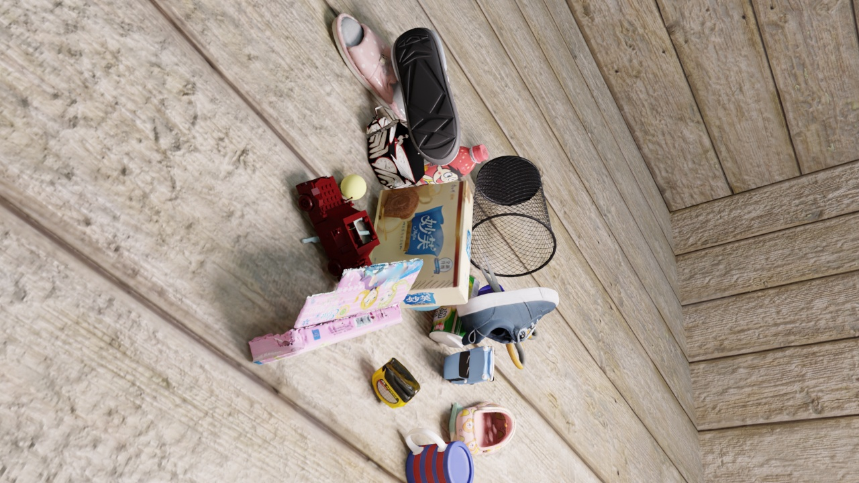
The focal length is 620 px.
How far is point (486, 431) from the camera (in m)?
1.041
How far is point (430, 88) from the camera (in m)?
1.079
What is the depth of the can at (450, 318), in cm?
108.4
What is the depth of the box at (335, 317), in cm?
79.6
